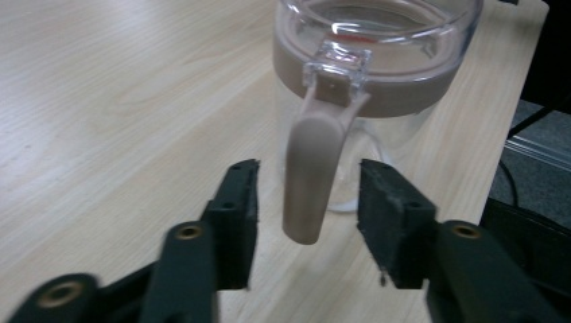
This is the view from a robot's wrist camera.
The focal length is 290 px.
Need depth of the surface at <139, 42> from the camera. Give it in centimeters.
29.1
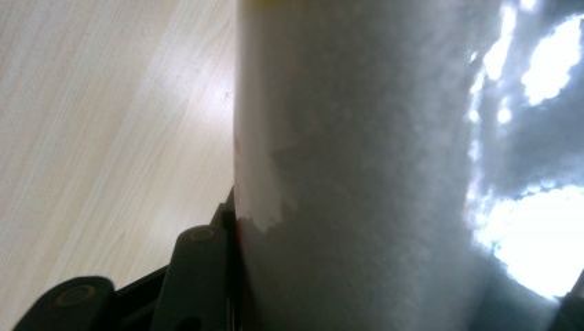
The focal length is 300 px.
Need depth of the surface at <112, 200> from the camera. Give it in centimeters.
26.6
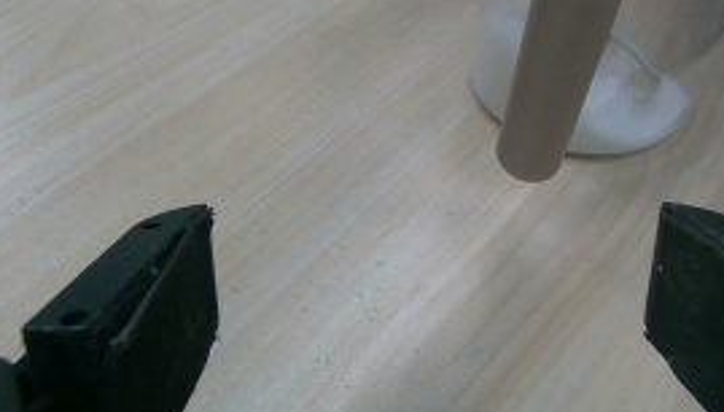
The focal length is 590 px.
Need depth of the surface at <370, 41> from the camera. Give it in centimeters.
23.1
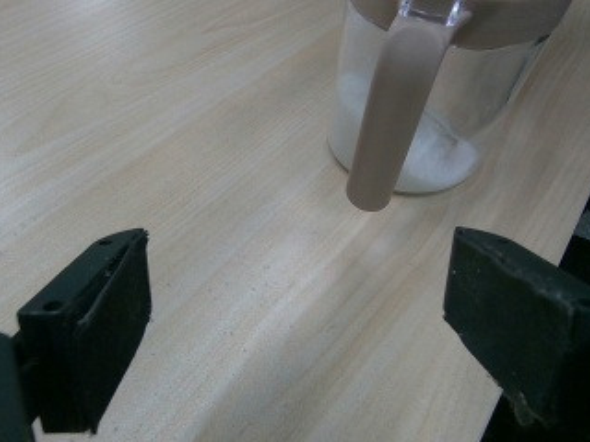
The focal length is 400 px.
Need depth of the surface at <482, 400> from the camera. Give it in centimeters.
14.3
